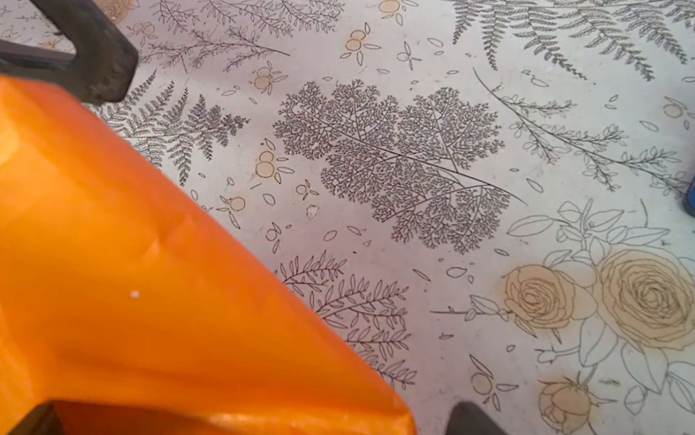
- Is it the spot at pixel 472,190 or the spot at pixel 164,359 that's closer to the camera?
- the spot at pixel 164,359
- the depth at the spot at pixel 480,101?
- 10.9 inches
- The spot at pixel 510,6 is how far from the camera?
- 11.9 inches
